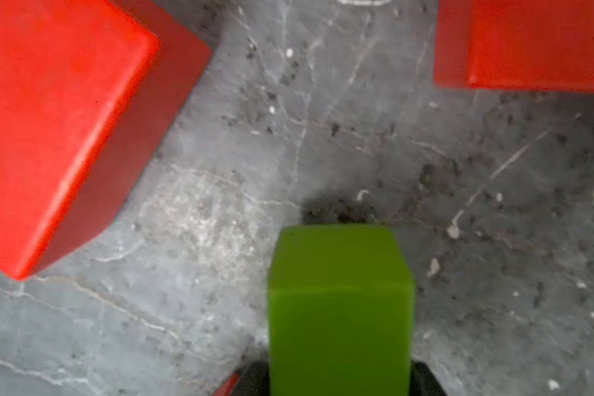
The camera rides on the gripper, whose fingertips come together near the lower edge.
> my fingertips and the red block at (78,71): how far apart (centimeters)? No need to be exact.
The gap between the jaw tips and the red block at (78,71) is about 9 cm.
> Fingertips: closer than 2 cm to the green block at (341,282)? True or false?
False.
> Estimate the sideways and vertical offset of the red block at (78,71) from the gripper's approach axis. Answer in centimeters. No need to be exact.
To center the red block at (78,71) on the tool axis, the gripper moves 5 cm to the left and 7 cm up.
